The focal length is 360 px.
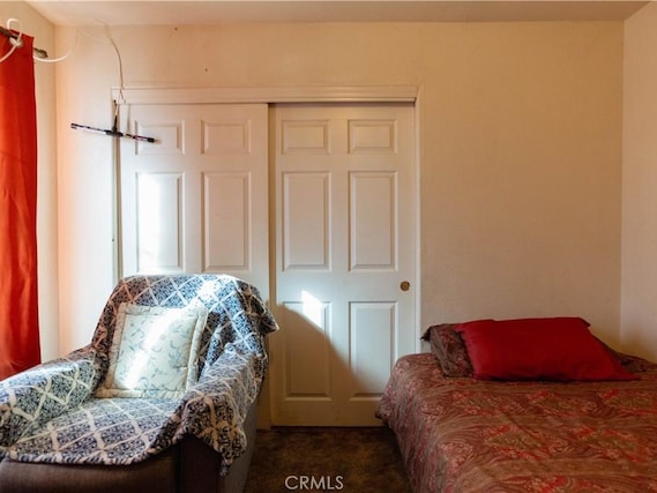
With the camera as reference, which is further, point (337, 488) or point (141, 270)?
point (141, 270)

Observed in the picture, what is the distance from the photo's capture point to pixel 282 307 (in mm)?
2153

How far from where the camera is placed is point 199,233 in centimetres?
211

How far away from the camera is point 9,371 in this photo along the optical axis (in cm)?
161

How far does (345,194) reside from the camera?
84.2 inches

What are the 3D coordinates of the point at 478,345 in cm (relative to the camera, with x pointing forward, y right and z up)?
(168, 70, -46)

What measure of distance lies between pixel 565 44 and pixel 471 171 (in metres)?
0.89

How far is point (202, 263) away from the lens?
2120 millimetres

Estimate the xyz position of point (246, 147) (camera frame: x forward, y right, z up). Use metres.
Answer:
(2.12, -0.49, 0.59)

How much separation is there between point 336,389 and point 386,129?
1.59m

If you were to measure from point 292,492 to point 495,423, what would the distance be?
3.23 ft

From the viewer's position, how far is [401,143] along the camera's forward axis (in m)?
2.15

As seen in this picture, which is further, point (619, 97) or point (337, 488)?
point (619, 97)

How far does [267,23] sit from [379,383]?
2.21 meters

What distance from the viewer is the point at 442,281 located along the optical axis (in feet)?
6.80

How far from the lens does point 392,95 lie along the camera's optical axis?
2.06m

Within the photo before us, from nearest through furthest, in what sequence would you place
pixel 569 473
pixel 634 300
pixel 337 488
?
pixel 569 473 → pixel 337 488 → pixel 634 300

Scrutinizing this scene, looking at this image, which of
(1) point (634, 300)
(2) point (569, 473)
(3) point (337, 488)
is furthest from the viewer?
(1) point (634, 300)

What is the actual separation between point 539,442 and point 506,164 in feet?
4.90

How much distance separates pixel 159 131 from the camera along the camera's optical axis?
6.91 feet

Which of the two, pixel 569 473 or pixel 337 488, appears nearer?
pixel 569 473

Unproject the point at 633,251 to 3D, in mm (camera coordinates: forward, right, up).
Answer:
(1989, 1677, -25)

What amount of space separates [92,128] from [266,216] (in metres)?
1.10
